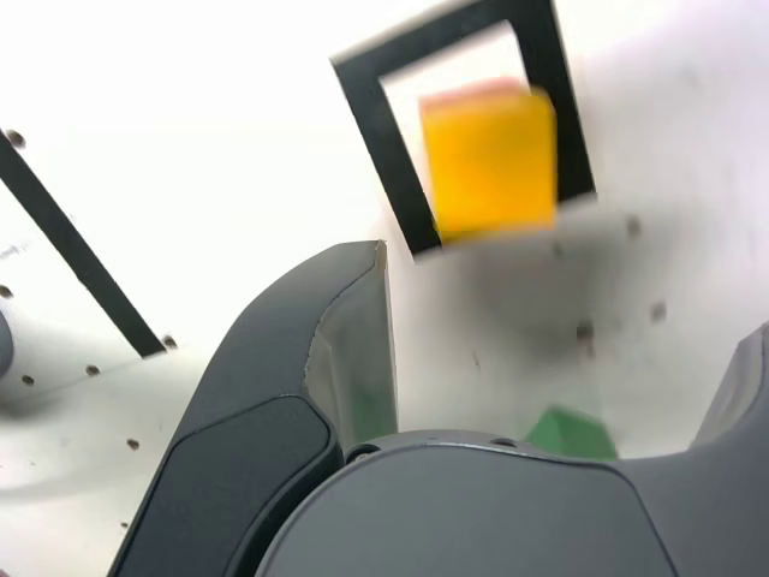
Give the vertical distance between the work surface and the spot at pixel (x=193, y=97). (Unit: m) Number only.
0.000
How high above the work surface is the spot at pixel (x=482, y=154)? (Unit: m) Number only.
0.050
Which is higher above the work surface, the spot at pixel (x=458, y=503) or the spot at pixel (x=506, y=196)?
spot at pixel (x=458, y=503)
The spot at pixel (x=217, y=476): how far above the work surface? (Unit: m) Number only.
0.191
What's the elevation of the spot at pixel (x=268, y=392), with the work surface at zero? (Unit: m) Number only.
0.176
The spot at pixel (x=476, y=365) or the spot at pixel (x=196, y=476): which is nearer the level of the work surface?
spot at pixel (x=476, y=365)
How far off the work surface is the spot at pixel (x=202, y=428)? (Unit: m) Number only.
0.183
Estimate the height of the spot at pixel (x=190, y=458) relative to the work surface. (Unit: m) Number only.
0.188
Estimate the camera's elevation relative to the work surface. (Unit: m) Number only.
0.235
